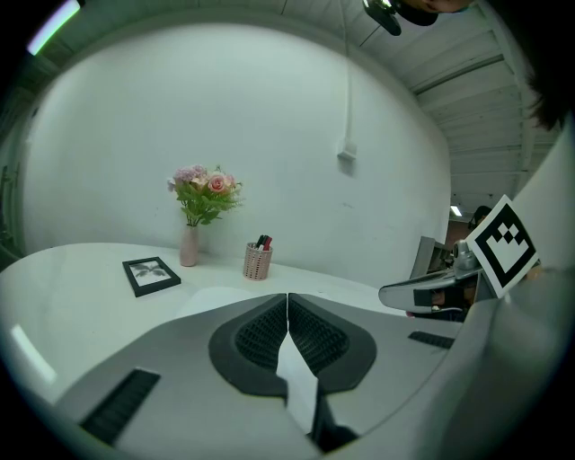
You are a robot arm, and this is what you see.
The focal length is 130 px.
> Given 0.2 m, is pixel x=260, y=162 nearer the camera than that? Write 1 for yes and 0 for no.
0
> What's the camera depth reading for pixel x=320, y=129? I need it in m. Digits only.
0.57
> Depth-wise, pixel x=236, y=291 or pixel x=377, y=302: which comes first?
pixel x=236, y=291
